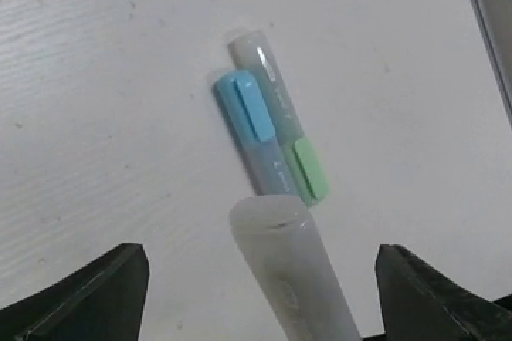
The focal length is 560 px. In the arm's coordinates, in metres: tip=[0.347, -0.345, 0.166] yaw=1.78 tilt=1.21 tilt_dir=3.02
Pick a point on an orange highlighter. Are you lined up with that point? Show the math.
Orange highlighter: at (273, 228)
Spot straight below the gripper: (241, 256)
Offset right in the image ~ 0.006 m
Offset up in the image ~ 0.008 m
Image right, in the arm's axes = (cos(yaw), sin(yaw)) = (cos(1.78), sin(1.78)) = (-0.208, 0.978)
Image up, in the arm's axes = (-sin(yaw), cos(yaw)) = (-0.978, -0.208)
Move = offset right * image right + offset up * image up = 0.006 * (-0.208, 0.978) + 0.008 * (-0.978, -0.208) = (-0.009, 0.004) m
Target = tip + move = (0.347, -0.345) + (-0.009, 0.004) = (0.338, -0.341) m
Length of the move = sqrt((-0.009)**2 + 0.004**2) = 0.010 m
Lined up (within 0.02 m)? 0.010 < 0.02, so yes
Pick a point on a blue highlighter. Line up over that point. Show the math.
Blue highlighter: at (238, 93)
Spot straight below the gripper: (241, 256)
Offset right in the image ~ 0.091 m
Offset up in the image ~ 0.111 m
Image right, in the arm's axes = (cos(yaw), sin(yaw)) = (cos(1.78), sin(1.78)) = (-0.208, 0.978)
Image up, in the arm's axes = (-sin(yaw), cos(yaw)) = (-0.978, -0.208)
Move = offset right * image right + offset up * image up = 0.091 * (-0.208, 0.978) + 0.111 * (-0.978, -0.208) = (-0.127, 0.066) m
Target = tip + move = (0.347, -0.345) + (-0.127, 0.066) = (0.220, -0.279) m
Length of the move = sqrt((-0.127)**2 + 0.066**2) = 0.143 m
Lined up already (within 0.02 m)? 0.143 >= 0.02, so no
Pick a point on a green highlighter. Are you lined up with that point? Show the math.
Green highlighter: at (251, 51)
Spot straight below the gripper: (241, 256)
Offset right in the image ~ 0.102 m
Offset up in the image ~ 0.141 m
Image right, in the arm's axes = (cos(yaw), sin(yaw)) = (cos(1.78), sin(1.78)) = (-0.208, 0.978)
Image up, in the arm's axes = (-sin(yaw), cos(yaw)) = (-0.978, -0.208)
Move = offset right * image right + offset up * image up = 0.102 * (-0.208, 0.978) + 0.141 * (-0.978, -0.208) = (-0.159, 0.070) m
Target = tip + move = (0.347, -0.345) + (-0.159, 0.070) = (0.188, -0.275) m
Length of the move = sqrt((-0.159)**2 + 0.070**2) = 0.174 m
Lined up (within 0.02 m)? 0.174 >= 0.02, so no
